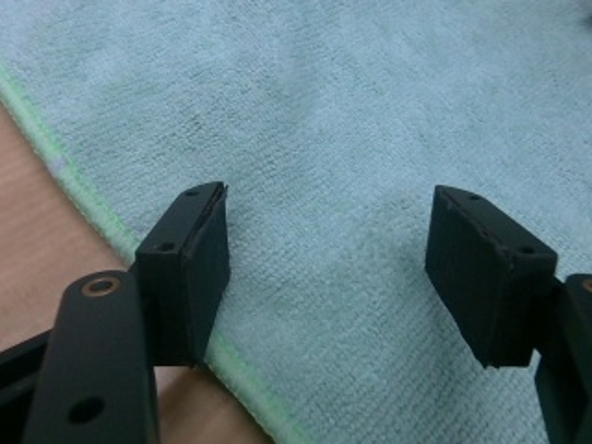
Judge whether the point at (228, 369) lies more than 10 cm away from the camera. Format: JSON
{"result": false}
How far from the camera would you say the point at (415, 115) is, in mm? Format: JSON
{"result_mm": 131}
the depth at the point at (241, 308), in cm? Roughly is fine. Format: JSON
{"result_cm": 9}
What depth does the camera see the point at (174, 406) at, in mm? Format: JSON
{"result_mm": 93}
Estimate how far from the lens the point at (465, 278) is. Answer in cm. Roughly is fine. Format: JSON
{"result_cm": 8}
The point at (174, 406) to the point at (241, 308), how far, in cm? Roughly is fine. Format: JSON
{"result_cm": 3}
